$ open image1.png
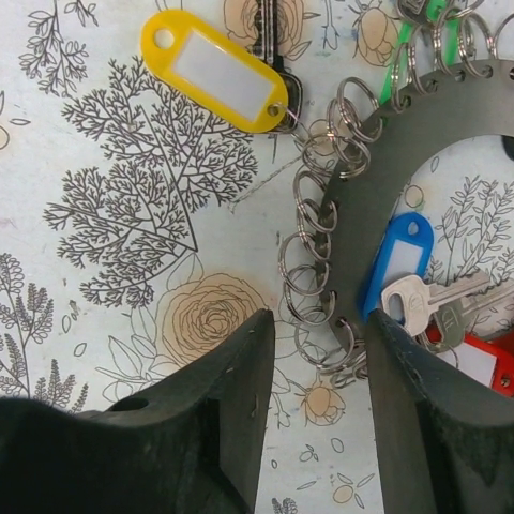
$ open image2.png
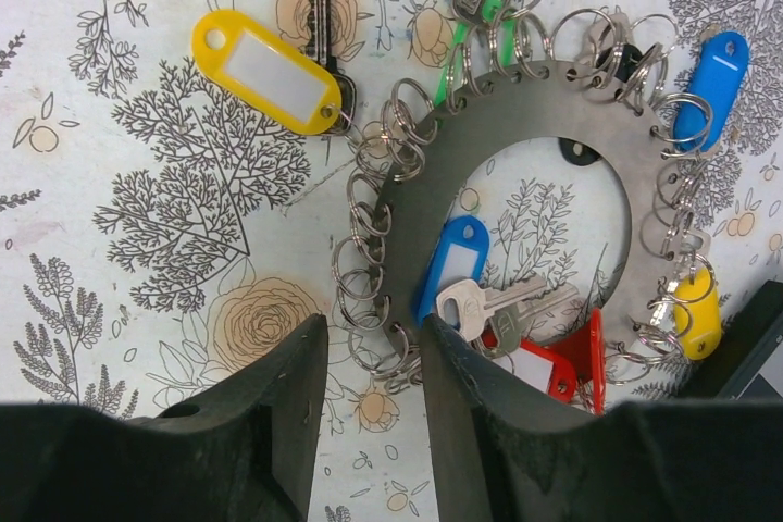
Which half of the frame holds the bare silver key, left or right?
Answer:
right
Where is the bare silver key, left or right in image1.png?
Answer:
right
